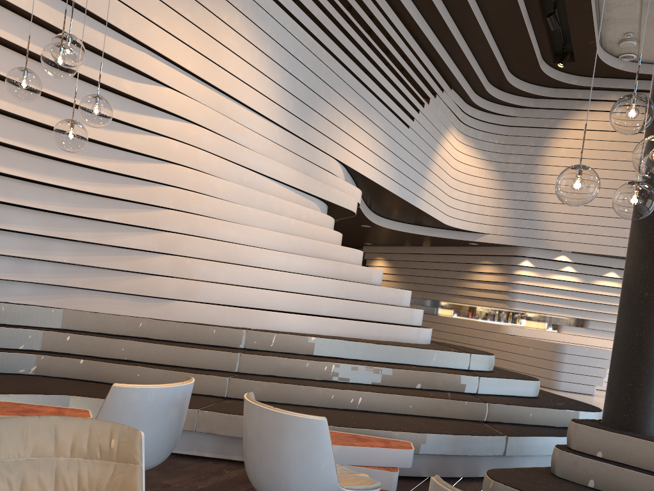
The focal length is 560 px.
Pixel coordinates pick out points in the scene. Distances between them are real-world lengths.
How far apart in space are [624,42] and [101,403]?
9999mm

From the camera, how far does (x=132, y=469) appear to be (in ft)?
5.96

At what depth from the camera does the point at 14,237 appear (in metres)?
4.09

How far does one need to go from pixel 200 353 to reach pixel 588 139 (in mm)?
9478

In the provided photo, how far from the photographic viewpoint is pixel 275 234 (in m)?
5.25

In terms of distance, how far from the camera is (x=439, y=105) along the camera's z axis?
32.9 feet

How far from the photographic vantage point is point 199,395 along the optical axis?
431 cm

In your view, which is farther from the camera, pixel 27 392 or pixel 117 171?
pixel 117 171

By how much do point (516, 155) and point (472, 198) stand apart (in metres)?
1.20

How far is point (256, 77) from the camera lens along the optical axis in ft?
17.6

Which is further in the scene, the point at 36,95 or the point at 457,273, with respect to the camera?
the point at 457,273

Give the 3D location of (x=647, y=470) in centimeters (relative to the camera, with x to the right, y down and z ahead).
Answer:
(185, 130, 316)

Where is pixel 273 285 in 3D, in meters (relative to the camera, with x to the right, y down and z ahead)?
(-0.48, 0.36, 5.03)

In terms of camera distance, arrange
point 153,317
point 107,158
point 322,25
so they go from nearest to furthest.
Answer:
point 107,158 → point 153,317 → point 322,25

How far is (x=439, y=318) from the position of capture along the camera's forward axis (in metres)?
13.5

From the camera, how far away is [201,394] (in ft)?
14.1

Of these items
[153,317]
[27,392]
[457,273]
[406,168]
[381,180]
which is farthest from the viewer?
[457,273]

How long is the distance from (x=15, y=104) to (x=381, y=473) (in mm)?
3278

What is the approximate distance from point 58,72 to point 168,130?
1.69m

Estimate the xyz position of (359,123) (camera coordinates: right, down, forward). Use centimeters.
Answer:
(40, -152, 730)

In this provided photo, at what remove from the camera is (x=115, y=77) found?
13.4 ft

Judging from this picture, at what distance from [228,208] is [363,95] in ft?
10.2
